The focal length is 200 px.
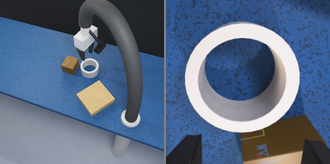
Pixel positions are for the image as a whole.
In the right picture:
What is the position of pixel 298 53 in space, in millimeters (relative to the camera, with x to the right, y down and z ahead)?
(52, -30, 222)

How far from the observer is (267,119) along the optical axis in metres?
0.19

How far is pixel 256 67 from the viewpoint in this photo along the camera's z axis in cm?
22.3

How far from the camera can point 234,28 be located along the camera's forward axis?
0.531 ft

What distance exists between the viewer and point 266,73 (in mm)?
227

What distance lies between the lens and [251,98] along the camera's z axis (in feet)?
0.77

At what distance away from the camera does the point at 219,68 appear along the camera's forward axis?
22.1 cm

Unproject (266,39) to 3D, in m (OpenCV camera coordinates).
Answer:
(0.014, -0.034, 0.167)

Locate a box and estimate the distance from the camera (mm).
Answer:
[278, 141], 206 mm

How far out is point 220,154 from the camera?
25.5cm

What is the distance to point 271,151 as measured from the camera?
0.20 metres
